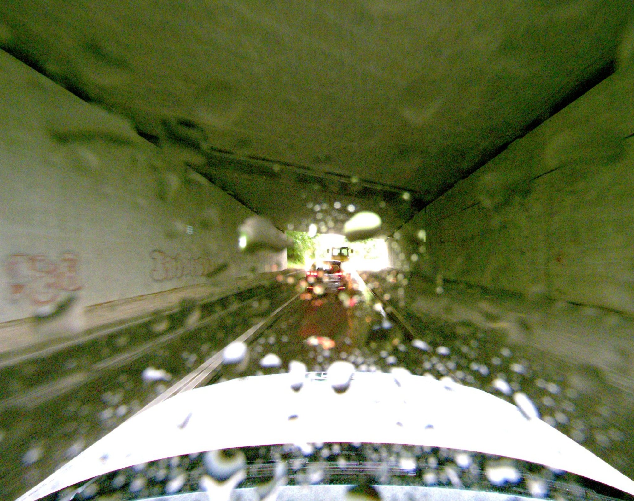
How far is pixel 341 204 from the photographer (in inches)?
986

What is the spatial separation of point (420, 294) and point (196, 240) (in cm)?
1147

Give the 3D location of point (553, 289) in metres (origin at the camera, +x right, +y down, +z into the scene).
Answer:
(7.10, 1.17, 8.95)

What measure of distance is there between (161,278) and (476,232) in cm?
1431

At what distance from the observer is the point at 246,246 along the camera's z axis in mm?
24256

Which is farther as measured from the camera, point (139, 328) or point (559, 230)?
point (559, 230)

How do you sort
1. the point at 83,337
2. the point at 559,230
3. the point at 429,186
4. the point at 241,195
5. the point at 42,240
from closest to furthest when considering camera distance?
the point at 83,337
the point at 42,240
the point at 559,230
the point at 429,186
the point at 241,195

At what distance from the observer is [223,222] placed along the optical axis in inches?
786

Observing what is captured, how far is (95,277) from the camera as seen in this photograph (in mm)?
9707

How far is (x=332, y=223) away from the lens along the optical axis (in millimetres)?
33868

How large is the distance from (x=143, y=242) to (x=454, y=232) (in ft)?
50.7

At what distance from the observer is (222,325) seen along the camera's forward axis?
7.10 metres

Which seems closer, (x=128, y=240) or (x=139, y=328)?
(x=139, y=328)

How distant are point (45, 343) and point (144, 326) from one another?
1.82 meters

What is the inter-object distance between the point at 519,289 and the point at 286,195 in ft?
52.6

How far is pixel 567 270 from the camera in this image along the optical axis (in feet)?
27.4

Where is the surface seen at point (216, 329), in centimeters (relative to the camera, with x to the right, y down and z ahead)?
(-221, 172, 679)

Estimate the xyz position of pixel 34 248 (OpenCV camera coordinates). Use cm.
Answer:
(-708, -5, 788)

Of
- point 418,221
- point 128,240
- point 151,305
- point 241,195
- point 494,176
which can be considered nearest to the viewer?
point 151,305

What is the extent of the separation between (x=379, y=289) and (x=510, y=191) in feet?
21.0

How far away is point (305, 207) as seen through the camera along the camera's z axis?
2655 centimetres

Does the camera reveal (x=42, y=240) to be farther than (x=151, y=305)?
No

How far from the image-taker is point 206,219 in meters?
17.5
